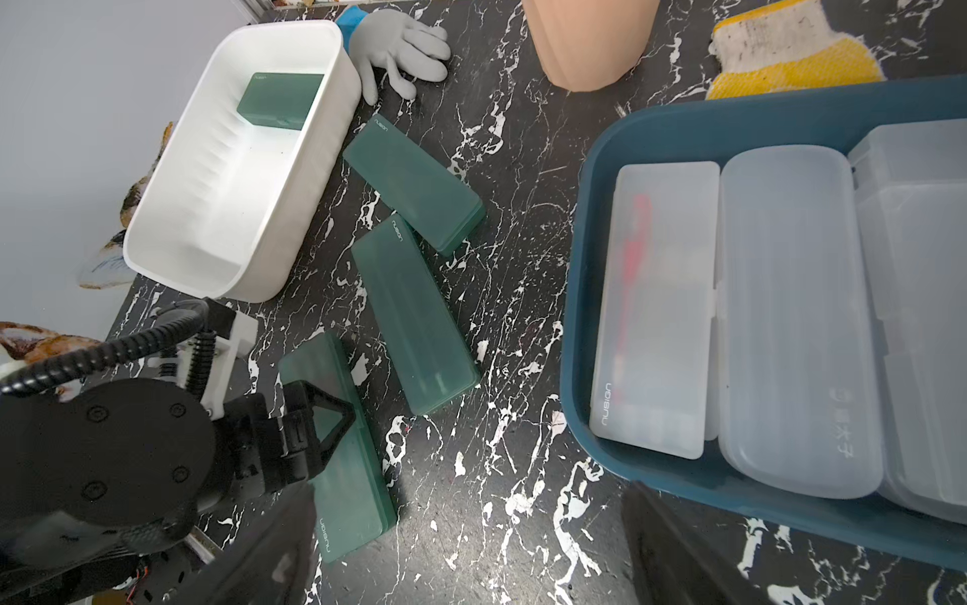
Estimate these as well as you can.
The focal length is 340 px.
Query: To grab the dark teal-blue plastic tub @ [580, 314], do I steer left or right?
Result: right
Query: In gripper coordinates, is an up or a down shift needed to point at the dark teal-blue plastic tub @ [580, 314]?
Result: down
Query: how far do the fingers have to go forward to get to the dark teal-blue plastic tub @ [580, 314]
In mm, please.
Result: 157
